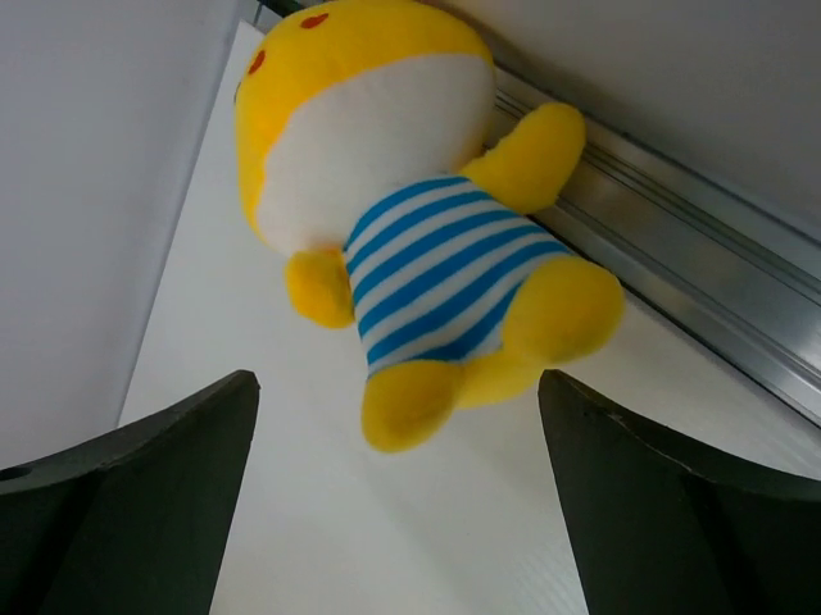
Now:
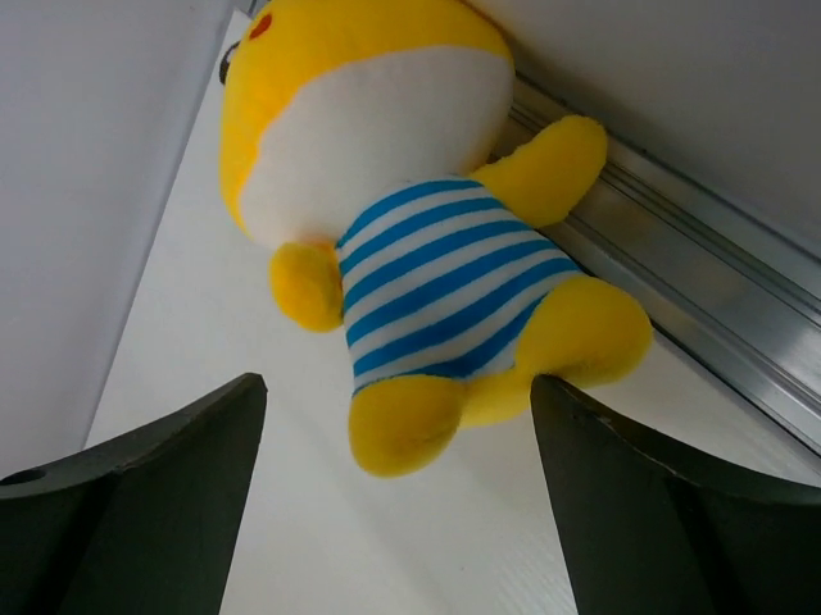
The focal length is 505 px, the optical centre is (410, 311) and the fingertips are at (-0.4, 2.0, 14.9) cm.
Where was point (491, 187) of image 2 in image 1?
[478, 180]
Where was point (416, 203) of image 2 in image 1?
[407, 203]
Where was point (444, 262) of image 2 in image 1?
[434, 254]
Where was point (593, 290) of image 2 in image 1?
[569, 269]
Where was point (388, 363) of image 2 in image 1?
[392, 351]
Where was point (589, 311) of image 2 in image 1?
[566, 290]
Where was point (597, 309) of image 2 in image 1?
[573, 287]
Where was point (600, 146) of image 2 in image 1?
[579, 130]
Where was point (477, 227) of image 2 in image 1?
[463, 220]
